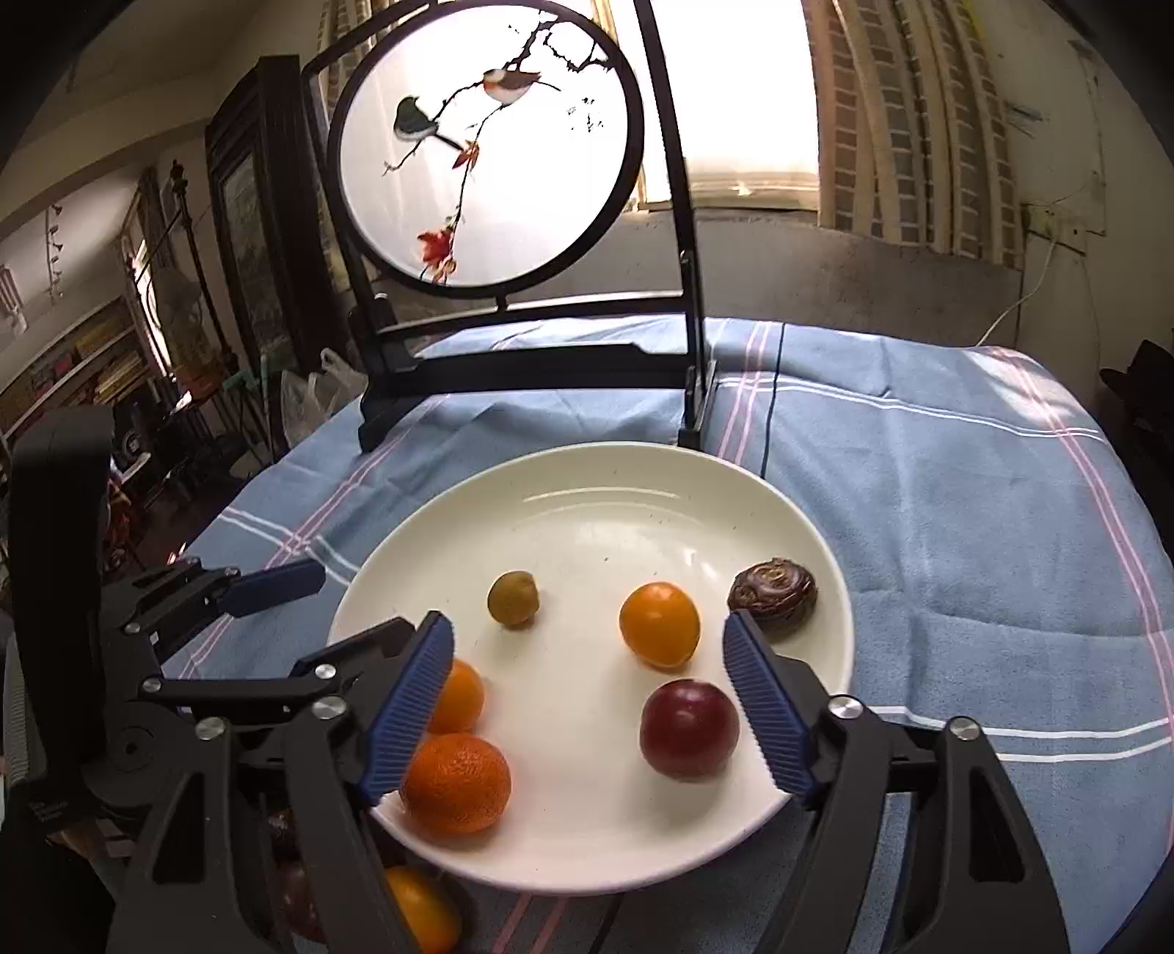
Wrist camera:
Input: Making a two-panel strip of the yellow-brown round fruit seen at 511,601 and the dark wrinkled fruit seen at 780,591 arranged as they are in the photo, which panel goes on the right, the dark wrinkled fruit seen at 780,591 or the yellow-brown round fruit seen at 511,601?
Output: The dark wrinkled fruit.
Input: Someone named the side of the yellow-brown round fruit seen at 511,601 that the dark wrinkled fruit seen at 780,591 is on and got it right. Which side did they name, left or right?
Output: Right.
